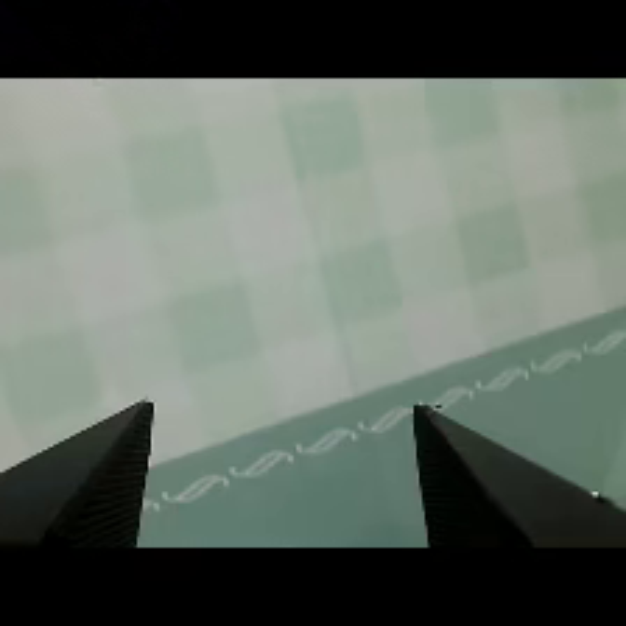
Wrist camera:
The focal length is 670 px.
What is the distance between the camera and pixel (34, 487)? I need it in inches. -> 3.3
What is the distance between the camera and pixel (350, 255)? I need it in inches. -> 13.2
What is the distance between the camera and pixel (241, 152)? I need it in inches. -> 12.5
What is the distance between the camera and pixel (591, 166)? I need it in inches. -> 14.9
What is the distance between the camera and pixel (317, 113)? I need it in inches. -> 12.9
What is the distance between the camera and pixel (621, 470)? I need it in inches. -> 15.5
